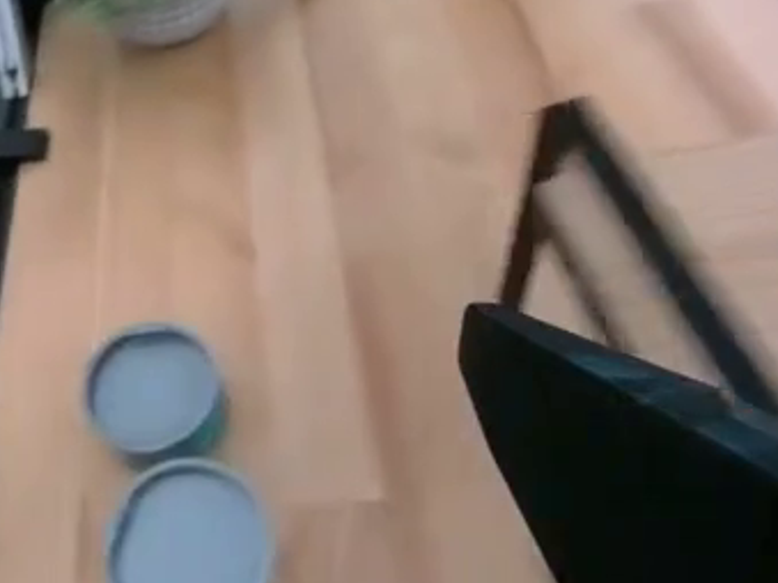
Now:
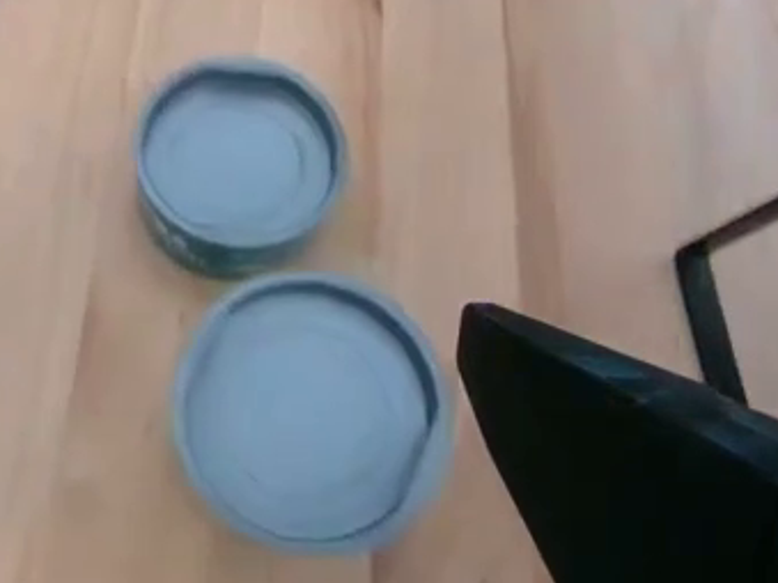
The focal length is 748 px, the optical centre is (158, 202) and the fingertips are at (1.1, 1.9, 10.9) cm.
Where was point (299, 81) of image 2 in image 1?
[179, 330]
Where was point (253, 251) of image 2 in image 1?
[169, 451]
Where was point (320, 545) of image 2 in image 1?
out of view
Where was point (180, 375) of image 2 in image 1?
[106, 544]
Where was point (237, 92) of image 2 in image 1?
[145, 346]
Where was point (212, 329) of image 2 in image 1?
[124, 509]
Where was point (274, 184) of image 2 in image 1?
[178, 402]
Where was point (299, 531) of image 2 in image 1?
out of view
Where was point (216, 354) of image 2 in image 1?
[131, 527]
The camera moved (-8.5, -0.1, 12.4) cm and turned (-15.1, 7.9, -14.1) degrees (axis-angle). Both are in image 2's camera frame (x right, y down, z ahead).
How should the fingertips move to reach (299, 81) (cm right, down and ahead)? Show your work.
Same point in image 1: (179, 330)
Lens distortion: small
With the camera's turn undone = (179, 330) rotated by (15.1, -7.9, 14.1) degrees = (69, 122)
Shift in x = 69 − 299 = -230 px
Pixels from centre = 69 − 158 = -89 px
Depth = (focal length × move right − pixels from centre × move ahead) / shift = (748 × (-8.5) − (-89) × 12.4) / (-230) = (-6358 − (-1103.6)) / (-230) = -5254.4 / (-230) = 22.8 cm
Right of the camera = (x − centre x) × depth / focal length = (299 − 158) × 22.8 / 748 = 4.3 cm
Down from the camera = (y − centre y) × depth / focal length = (81 − 202) × 22.8 / 748 = -3.7 cm
From the fingertips = (right, down, depth) − fingertips = (4.3, -3.7, 22.8) − (1.1, 1.9, 10.9) = (3.2, -5.6, 11.9) cm
Between the fingers? no
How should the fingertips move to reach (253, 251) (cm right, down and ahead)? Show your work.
Same point in image 1: (169, 451)
Lens distortion: small
With the camera's turn undone = (169, 451) rotated by (15.1, -7.9, 14.1) degrees = (33, 232)
Shift in x = 33 − 253 = -220 px
Pixels from centre = 33 − 158 = -125 px
Depth = (focal length × move right − pixels from centre × move ahead) / shift = (748 × (-8.5) − (-125) × 12.4) / (-220) = (-6358 − (-1550)) / (-220) = -4808 / (-220) = 21.9 cm
Right of the camera = (x − centre x) × depth / focal length = (253 − 158) × 21.9 / 748 = 2.8 cm
Down from the camera = (y − centre y) × depth / focal length = (251 − 202) × 21.9 / 748 = 1.4 cm
From the fingertips = (right, down, depth) − fingertips = (2.8, 1.4, 21.9) − (1.1, 1.9, 10.9) = (1.7, -0.5, 11.0) cm
Between the fingers? no
